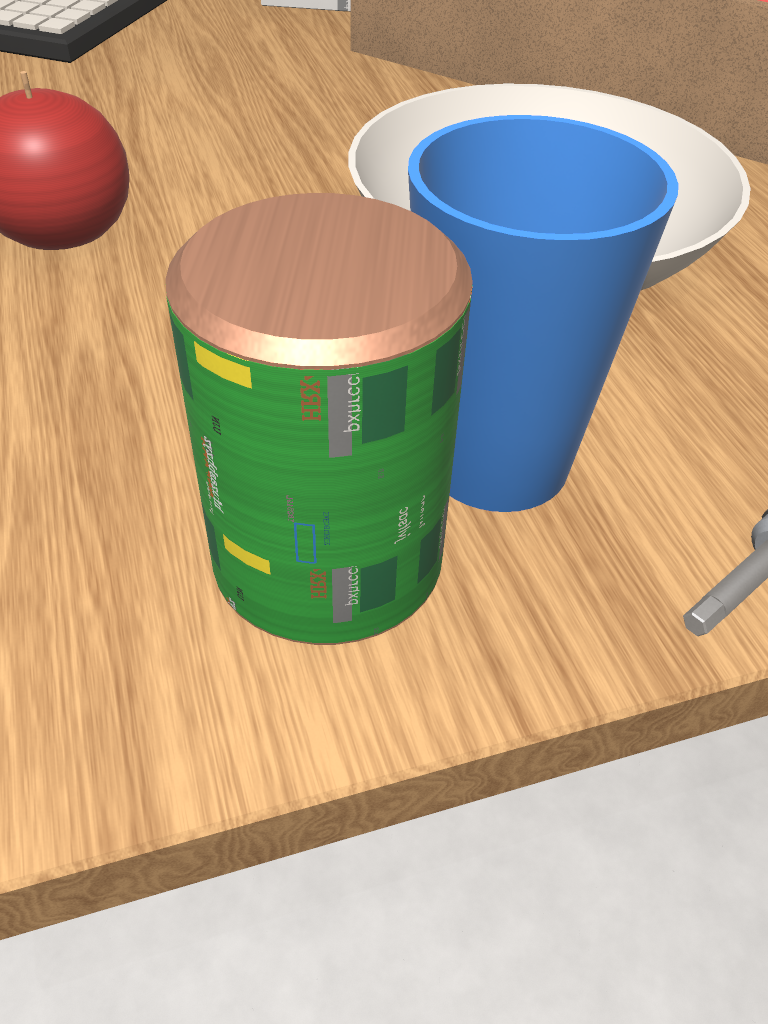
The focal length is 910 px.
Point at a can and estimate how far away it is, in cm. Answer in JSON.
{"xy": [322, 406], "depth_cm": 20.3}
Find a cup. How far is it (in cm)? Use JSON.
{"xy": [538, 284], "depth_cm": 23.8}
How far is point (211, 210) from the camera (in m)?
0.46
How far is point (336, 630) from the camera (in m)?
0.26
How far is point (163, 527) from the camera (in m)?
0.30
